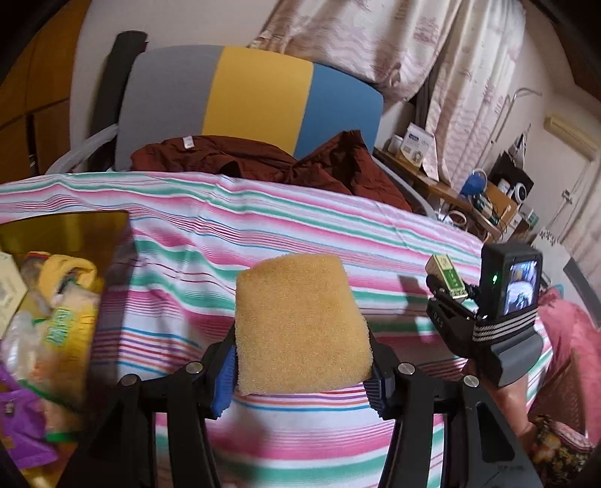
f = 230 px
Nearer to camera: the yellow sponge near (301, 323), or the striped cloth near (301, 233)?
The yellow sponge

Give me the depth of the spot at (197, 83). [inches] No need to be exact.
About 24 inches

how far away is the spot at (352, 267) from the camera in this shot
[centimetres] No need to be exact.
About 29 centimetres

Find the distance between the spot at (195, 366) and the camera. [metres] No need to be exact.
About 0.07 metres

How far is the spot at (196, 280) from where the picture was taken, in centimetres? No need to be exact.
About 20 centimetres

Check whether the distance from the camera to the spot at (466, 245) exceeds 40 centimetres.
Yes

